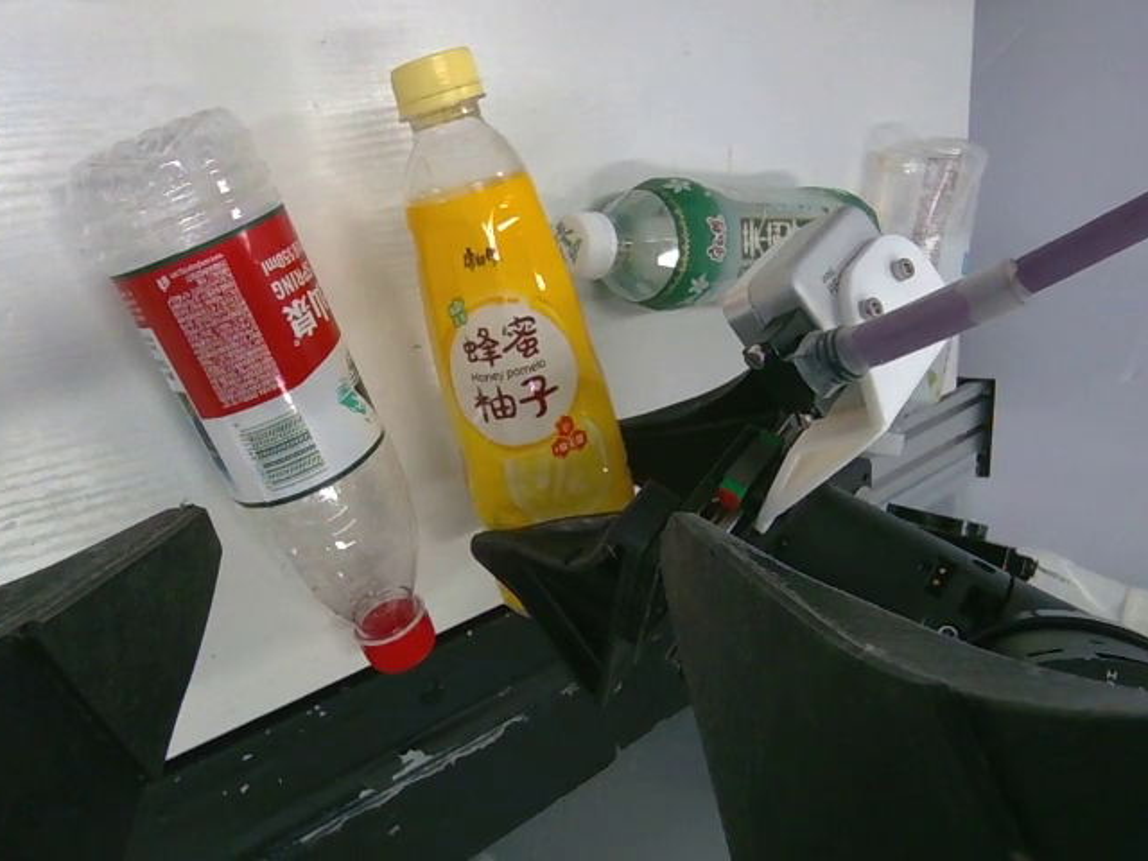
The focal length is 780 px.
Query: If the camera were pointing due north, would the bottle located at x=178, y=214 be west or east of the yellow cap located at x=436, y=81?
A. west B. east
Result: A
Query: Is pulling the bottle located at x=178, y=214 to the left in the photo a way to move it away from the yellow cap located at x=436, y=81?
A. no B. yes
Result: B
